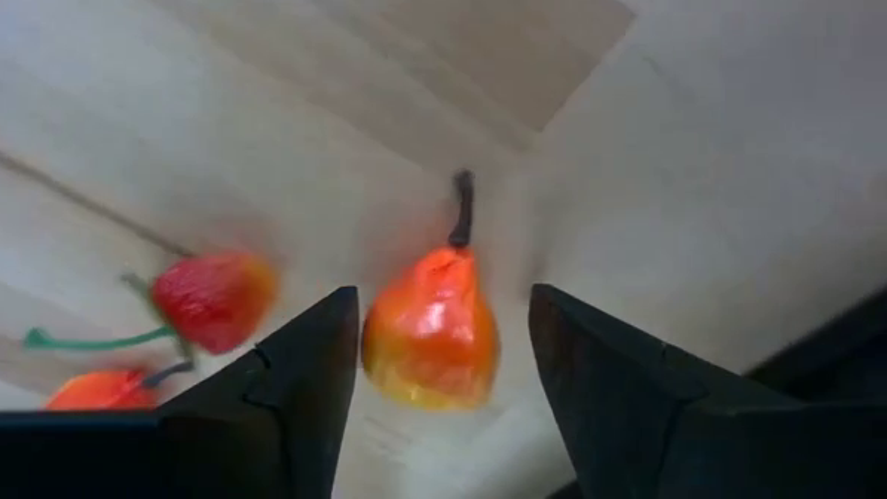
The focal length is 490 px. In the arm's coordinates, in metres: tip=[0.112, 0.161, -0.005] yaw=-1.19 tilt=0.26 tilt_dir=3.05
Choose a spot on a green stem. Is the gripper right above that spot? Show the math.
Green stem: pixel (36, 340)
Where the gripper would land: (454, 312)
Error right in the picture: about -0.119 m
Error up in the picture: about -0.028 m
Picture right, in the arm's axes = (cos(yaw), sin(yaw)) = (cos(-1.19), sin(-1.19)) = (0.372, -0.928)
Picture up, in the arm's axes = (-sin(yaw), cos(yaw)) = (0.928, 0.372)
Move = error right * picture right + error up * picture up = -0.119 * (0.372, -0.928) + (-0.028) * (0.928, 0.372) = (-0.070, 0.100) m
New position = tip + move = (0.112, 0.161) + (-0.070, 0.100) = (0.042, 0.261) m
Length of the move = sqrt((-0.070)^2 + 0.100^2) = 0.122 m
Lined up (within 0.02 m)? 0.122 >= 0.02, so no
